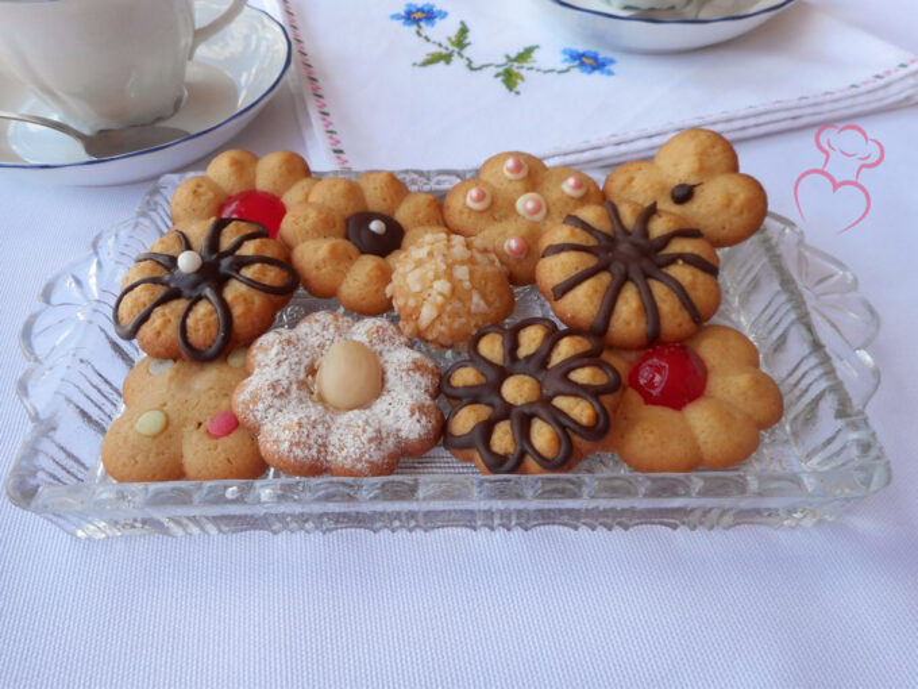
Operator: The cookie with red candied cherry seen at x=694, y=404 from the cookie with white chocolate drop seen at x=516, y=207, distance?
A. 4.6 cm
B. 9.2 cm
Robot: B
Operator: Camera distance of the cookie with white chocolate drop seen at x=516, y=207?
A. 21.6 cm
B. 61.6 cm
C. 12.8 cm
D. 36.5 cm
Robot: D
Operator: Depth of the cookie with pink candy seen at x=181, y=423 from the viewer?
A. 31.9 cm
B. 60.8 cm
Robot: A
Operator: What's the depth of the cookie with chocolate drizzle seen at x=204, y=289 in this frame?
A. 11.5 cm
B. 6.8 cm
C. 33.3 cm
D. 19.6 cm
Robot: C
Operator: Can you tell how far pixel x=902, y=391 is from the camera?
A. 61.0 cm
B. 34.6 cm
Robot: B
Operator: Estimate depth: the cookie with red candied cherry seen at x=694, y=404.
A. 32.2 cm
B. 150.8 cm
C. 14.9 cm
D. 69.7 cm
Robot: A
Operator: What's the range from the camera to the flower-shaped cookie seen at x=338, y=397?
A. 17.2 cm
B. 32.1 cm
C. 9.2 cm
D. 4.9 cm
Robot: B
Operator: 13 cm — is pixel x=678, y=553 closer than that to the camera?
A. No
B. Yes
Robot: A
